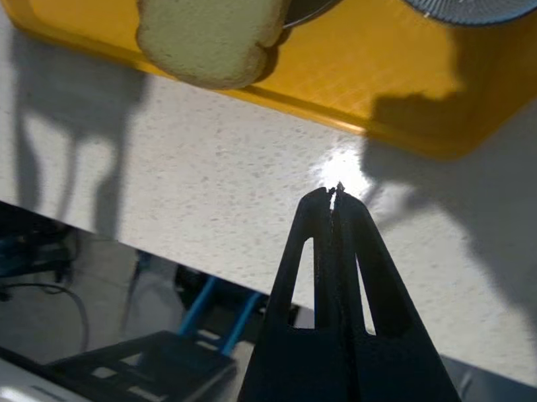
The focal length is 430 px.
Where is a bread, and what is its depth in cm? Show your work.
Pixel: (209, 28)
Edge pixels: (136, 37), (278, 37)
Apparent size = 278 − 136 = 142 px
True size ≈ 9.5 cm
Depth = focal length × true size / apparent size = 430 × 9.5 / 142 = 28.8 cm
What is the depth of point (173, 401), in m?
0.562
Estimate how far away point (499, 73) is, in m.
0.272
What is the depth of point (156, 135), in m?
0.343
